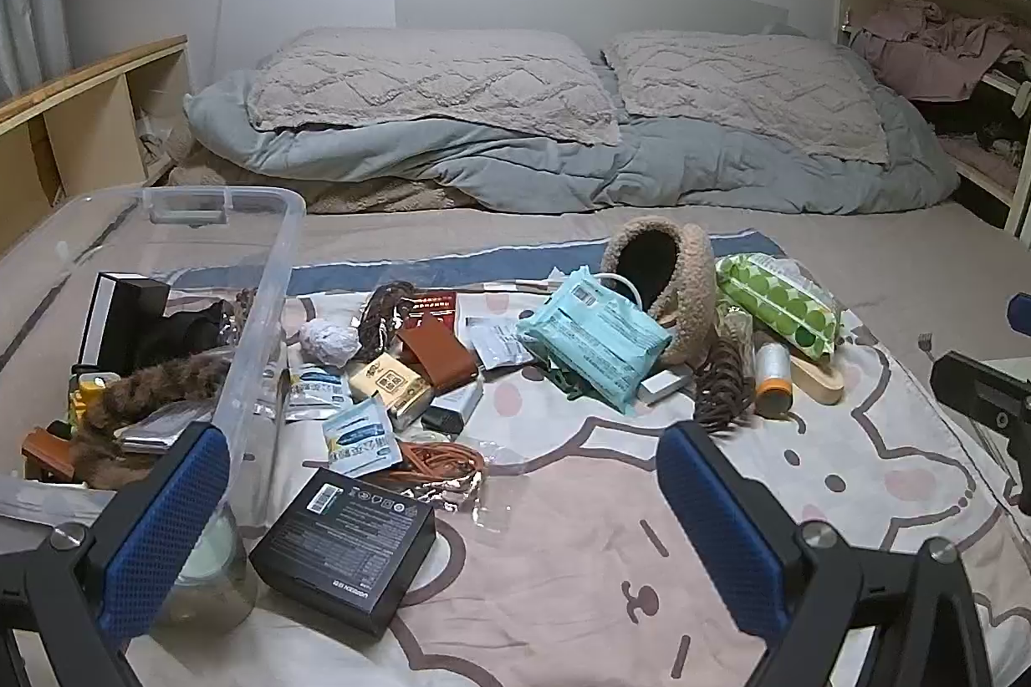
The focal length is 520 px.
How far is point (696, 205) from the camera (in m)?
0.861
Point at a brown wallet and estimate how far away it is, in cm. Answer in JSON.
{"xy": [440, 359], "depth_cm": 50.1}
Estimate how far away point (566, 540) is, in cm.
35.3
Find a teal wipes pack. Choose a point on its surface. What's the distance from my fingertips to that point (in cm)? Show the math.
Where the fingertips would meet: at (437, 415), depth ≈ 13.1 cm
Teal wipes pack: at (590, 338), depth ≈ 49.5 cm
Ahead = object depth - fingertip depth = 49.5 - 13.1 = 36.4 cm
Right of the fingertips ≈ 15.1 cm
Down from the fingertips ≈ 2.3 cm
Total distance = √(ahead² + right² + down²) = √(36.4² + 15.1² + 2.3²) = 39.5 cm
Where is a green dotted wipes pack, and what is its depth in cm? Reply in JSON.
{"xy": [778, 305], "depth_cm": 47.4}
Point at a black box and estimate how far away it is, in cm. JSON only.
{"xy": [344, 547], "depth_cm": 31.0}
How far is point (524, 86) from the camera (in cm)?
85.9
